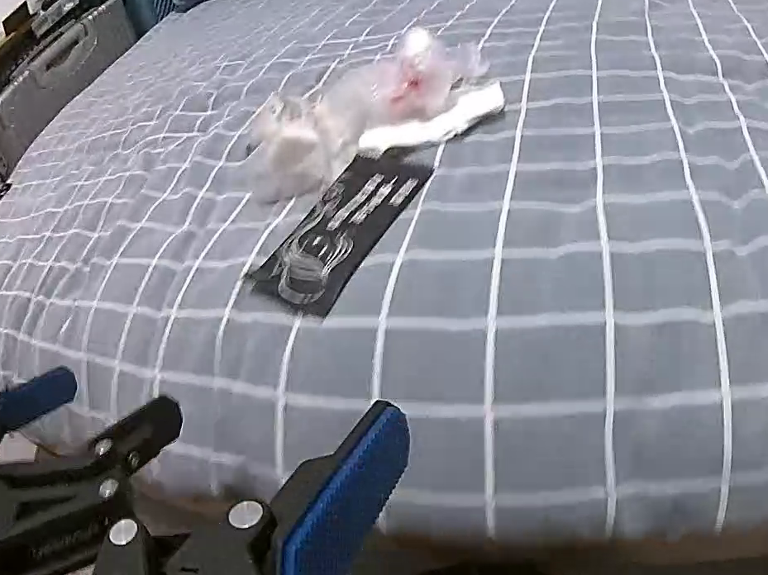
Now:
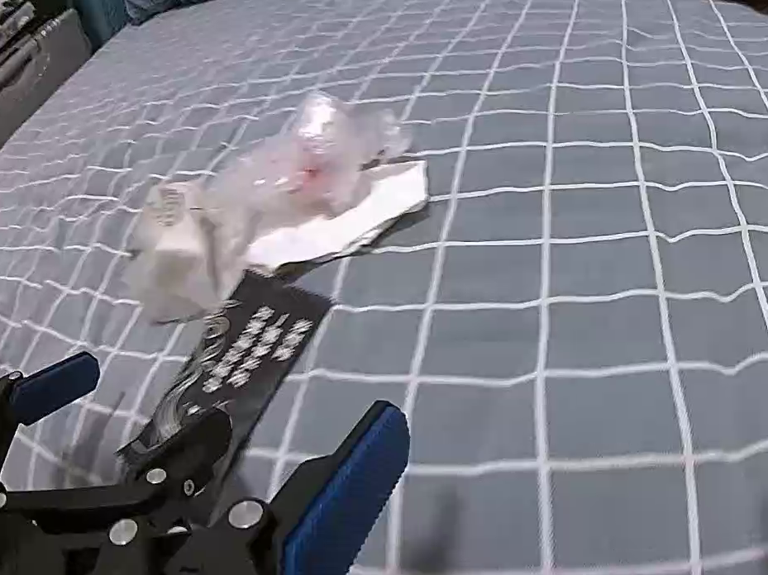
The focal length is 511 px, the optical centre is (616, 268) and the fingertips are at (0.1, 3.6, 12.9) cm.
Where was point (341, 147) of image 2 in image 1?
[438, 66]
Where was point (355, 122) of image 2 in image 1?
[445, 51]
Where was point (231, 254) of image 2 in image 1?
[340, 148]
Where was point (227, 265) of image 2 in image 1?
[337, 155]
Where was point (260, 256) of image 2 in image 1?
[370, 141]
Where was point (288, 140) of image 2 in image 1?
[392, 62]
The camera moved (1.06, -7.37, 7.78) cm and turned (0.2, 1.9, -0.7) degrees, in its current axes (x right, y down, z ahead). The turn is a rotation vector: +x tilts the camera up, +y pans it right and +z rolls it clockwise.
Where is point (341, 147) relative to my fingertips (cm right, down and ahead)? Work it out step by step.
Same point in image 1: (438, 66)
Lens distortion: too large to triangulate
Depth by eye: about 22.4 cm
Right of the camera: about -13.8 cm
Down from the camera: about -6.1 cm
From the fingertips = (right, down, depth) - fingertips = (-13.8, -6.1, 22.4) - (0.1, 3.6, 12.9) = (-13.9, -9.7, 9.5) cm
Is that point where the fingertips would close? no
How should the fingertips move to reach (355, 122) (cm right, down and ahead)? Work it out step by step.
Same point in image 1: (445, 51)
Lens distortion: too large to triangulate
Depth by eye: about 23.4 cm
Right of the camera: about -13.7 cm
Down from the camera: about -7.6 cm
From the fingertips = (right, down, depth) - fingertips = (-13.7, -7.6, 23.4) - (0.1, 3.6, 12.9) = (-13.8, -11.2, 10.5) cm
Is that point where the fingertips would close? no
